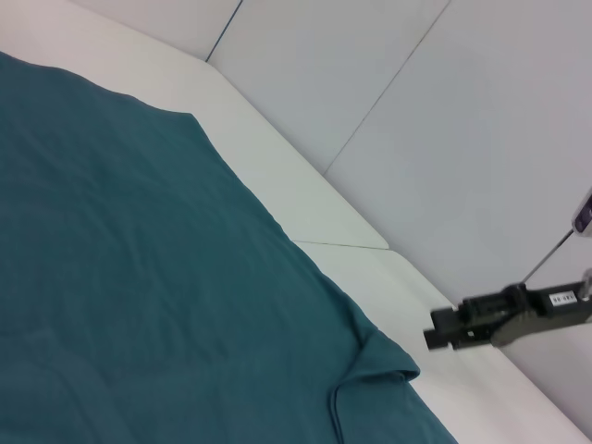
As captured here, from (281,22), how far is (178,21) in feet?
0.638

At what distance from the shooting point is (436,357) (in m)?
0.667

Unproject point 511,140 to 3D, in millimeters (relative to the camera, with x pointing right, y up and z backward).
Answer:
(329, 128, -845)

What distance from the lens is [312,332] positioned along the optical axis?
526mm

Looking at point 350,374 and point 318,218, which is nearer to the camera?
point 350,374

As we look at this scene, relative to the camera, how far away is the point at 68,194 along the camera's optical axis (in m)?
0.466

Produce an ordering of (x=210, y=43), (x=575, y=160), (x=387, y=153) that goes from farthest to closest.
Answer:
(x=210, y=43) → (x=387, y=153) → (x=575, y=160)

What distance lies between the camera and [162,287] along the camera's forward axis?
0.439 meters

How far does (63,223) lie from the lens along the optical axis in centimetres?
43.0

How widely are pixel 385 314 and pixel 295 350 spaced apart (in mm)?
228

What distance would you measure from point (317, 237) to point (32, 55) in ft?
1.340

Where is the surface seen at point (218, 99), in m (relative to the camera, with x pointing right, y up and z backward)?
(-0.126, 0.224, -1.000)

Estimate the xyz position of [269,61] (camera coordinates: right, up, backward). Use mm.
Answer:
(-39, 321, -1105)

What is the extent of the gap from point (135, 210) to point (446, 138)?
56.8 centimetres

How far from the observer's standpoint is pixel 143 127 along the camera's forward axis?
26.34 inches

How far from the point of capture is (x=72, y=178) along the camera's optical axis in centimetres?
48.8

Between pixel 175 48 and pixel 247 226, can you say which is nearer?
pixel 247 226

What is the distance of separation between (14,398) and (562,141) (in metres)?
0.766

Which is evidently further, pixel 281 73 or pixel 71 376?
pixel 281 73

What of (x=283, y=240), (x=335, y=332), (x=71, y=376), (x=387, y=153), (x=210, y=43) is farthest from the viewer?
(x=210, y=43)

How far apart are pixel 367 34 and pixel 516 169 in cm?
35.3

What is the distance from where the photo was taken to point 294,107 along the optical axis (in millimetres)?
1075

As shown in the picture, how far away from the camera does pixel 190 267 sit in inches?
19.16
